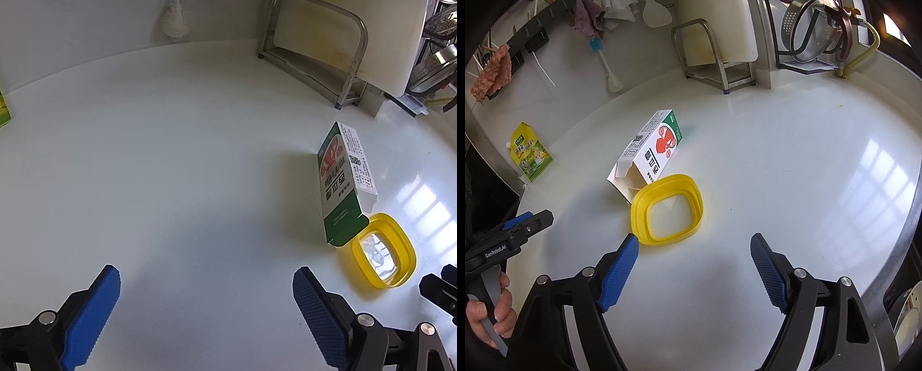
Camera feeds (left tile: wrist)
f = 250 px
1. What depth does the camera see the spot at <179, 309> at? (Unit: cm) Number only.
14.6
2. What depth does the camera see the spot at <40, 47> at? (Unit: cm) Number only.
23.1
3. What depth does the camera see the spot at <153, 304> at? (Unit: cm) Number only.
14.5
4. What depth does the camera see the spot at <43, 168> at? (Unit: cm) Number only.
20.1
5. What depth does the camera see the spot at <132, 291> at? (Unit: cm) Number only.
14.7
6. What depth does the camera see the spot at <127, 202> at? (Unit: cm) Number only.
19.4
